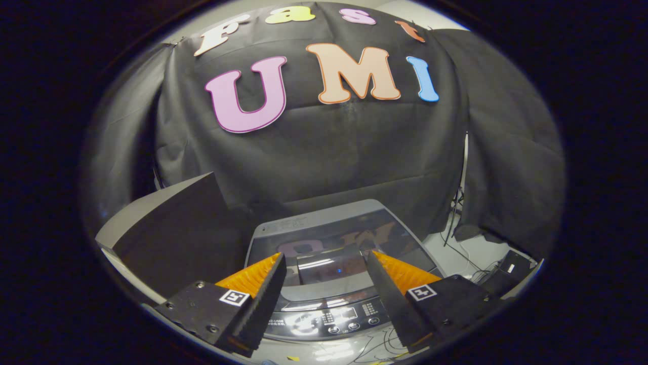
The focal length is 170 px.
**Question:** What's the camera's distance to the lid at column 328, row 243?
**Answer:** About 12.6 inches

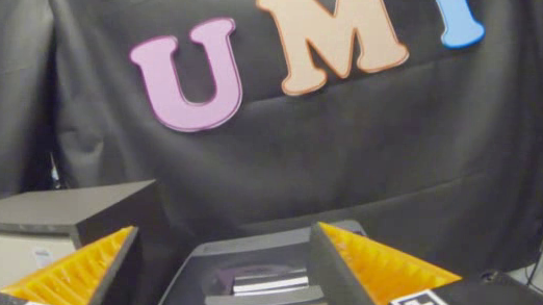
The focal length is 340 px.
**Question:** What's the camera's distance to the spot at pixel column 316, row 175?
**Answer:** About 28.8 inches

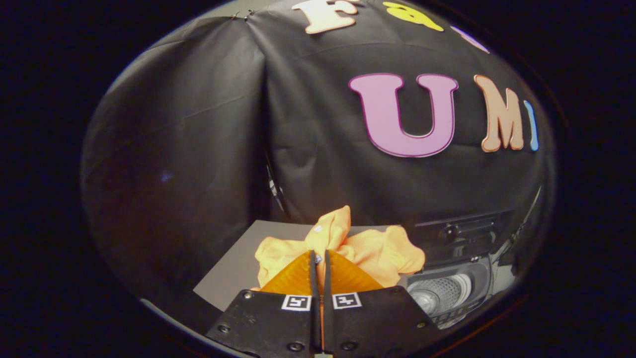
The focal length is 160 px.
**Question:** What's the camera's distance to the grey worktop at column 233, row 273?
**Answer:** About 9.6 inches

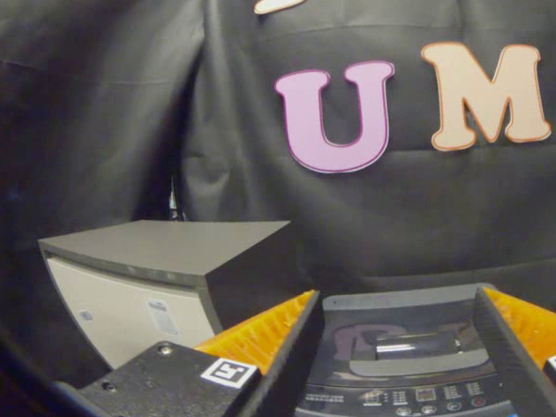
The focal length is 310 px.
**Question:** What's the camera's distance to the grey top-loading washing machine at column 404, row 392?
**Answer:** About 11.2 inches

